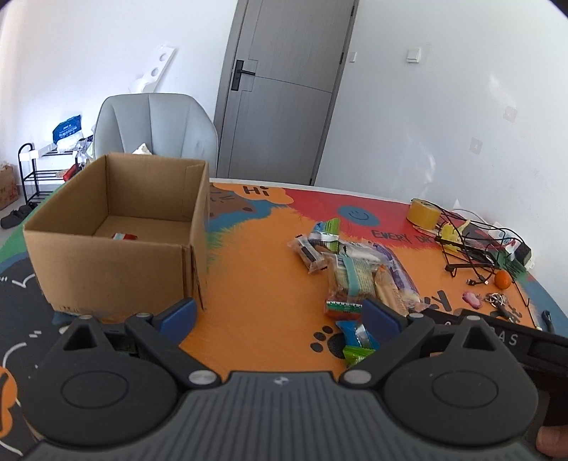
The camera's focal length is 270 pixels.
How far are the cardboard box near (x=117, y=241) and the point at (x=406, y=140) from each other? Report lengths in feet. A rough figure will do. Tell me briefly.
I'd say 4 ft.
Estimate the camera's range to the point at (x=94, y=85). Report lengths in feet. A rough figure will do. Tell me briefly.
It's roughly 4 ft from the lens.
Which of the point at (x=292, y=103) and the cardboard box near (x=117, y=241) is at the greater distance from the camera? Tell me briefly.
It would be the point at (x=292, y=103).
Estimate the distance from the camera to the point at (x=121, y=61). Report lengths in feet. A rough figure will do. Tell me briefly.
I'd estimate 4 ft.
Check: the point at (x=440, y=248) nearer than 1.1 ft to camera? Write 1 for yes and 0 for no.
0
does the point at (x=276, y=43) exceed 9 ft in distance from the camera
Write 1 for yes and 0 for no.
0
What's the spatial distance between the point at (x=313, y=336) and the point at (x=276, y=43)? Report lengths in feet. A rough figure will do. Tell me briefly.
About 6 ft.
